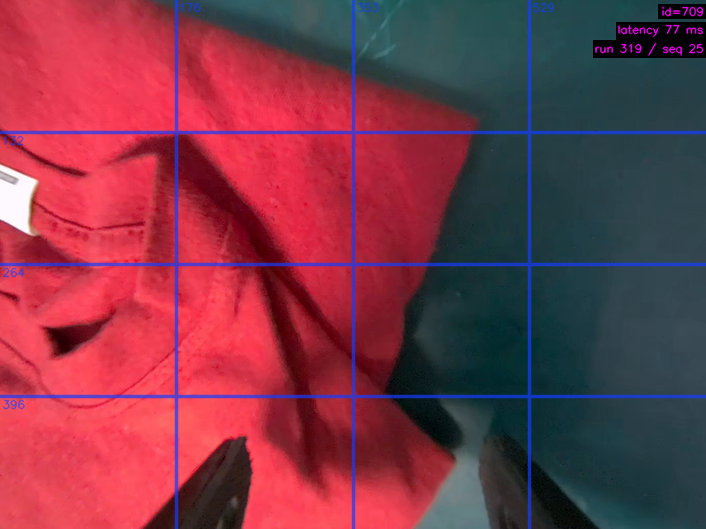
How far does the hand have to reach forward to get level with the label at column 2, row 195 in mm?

roughly 57 millimetres

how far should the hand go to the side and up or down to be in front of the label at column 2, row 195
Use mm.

left 126 millimetres; up 56 millimetres

